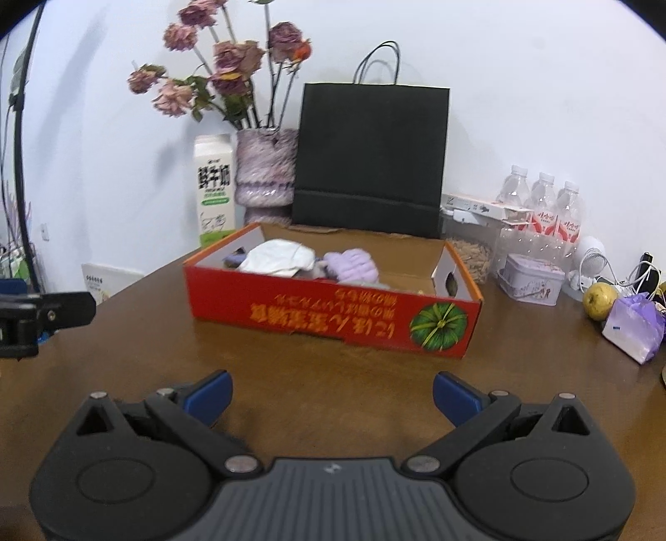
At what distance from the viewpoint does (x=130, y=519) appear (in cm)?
3.3

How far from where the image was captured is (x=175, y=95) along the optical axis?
372mm

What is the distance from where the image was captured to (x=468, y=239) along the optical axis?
49.4 centimetres

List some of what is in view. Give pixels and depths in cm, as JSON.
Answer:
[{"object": "red box", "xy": [333, 308], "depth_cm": 31.1}]

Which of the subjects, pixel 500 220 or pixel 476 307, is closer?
pixel 476 307

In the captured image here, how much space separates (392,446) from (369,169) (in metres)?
0.41

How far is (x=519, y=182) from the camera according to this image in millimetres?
476

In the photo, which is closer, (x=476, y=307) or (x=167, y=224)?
(x=476, y=307)

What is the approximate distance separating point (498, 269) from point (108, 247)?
1.15 meters

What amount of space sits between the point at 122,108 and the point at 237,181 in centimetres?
58.2

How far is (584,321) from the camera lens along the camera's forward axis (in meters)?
0.41

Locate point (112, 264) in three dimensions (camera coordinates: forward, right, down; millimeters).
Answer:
(883, -782, -124)

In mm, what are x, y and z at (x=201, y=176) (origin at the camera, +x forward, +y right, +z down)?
(487, -238, -221)

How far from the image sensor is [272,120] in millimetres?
464

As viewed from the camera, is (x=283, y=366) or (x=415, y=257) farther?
(x=415, y=257)

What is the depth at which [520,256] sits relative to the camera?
1.585ft

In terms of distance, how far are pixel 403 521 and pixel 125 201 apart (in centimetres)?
102.8

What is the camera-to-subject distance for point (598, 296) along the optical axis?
385mm
